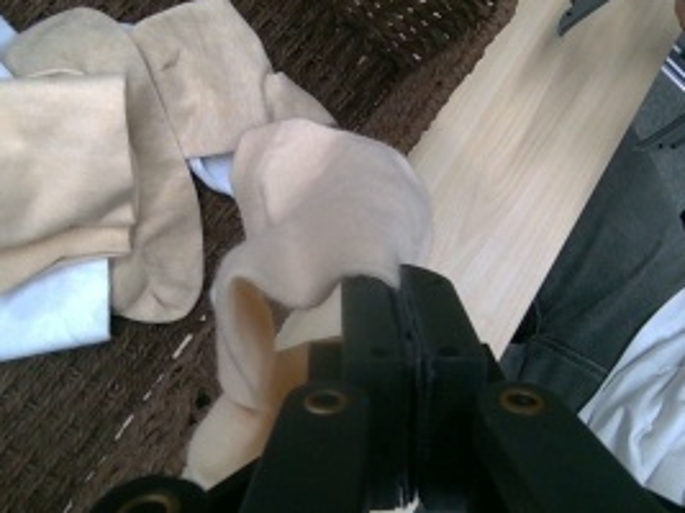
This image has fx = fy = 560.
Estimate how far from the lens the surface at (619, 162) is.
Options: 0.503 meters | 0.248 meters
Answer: 0.503 meters
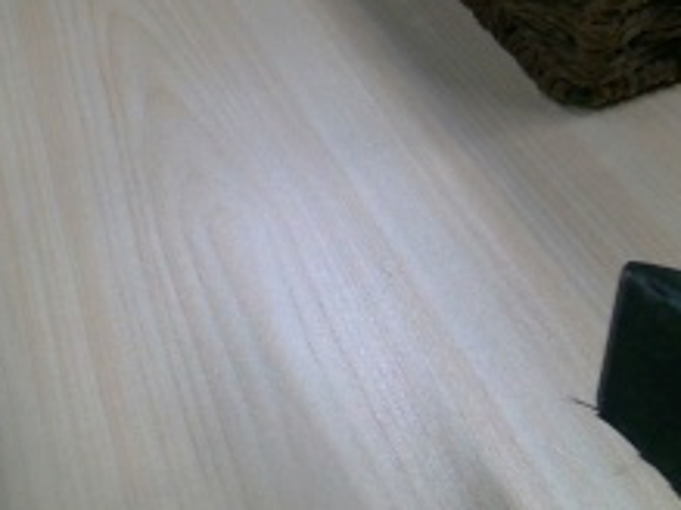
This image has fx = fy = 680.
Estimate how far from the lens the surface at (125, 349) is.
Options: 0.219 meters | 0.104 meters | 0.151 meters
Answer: 0.151 meters
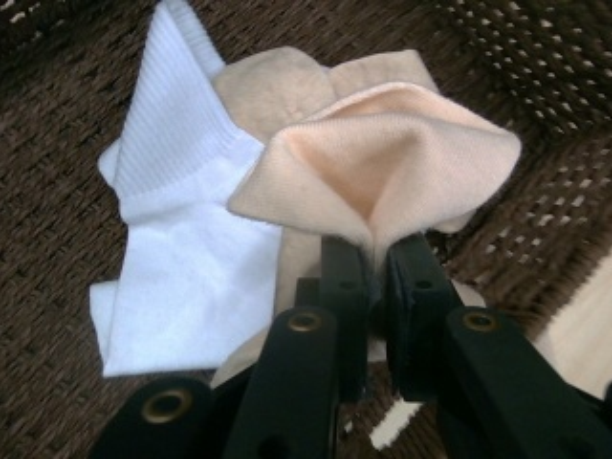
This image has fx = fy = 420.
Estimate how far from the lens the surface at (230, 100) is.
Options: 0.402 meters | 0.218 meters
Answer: 0.218 meters
